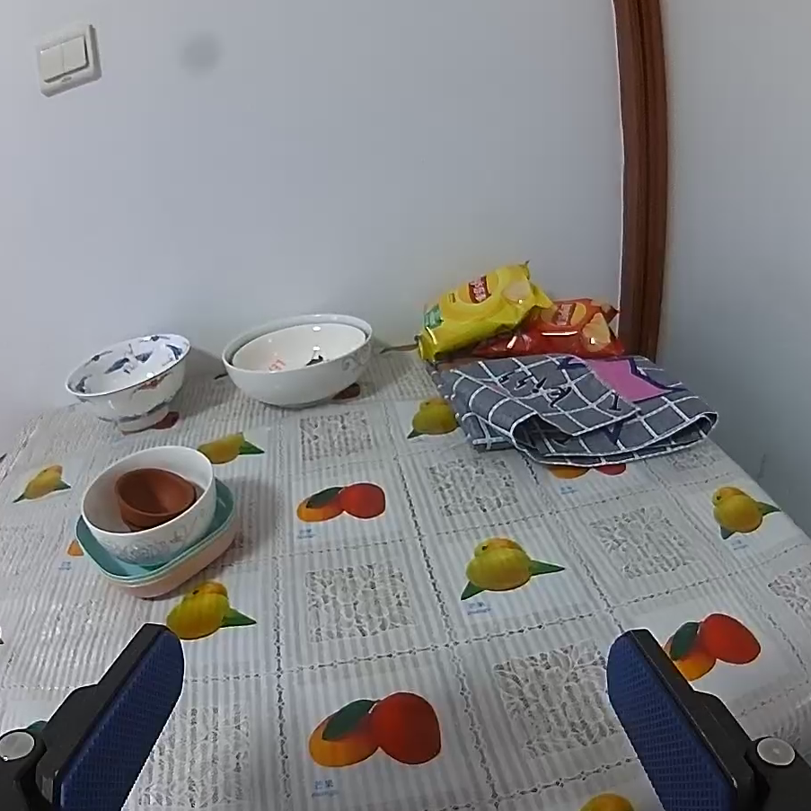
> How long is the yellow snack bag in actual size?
16.5 cm.
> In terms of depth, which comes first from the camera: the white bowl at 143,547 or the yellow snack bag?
The white bowl.
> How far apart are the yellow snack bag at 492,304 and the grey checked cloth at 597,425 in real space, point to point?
23.5 cm.
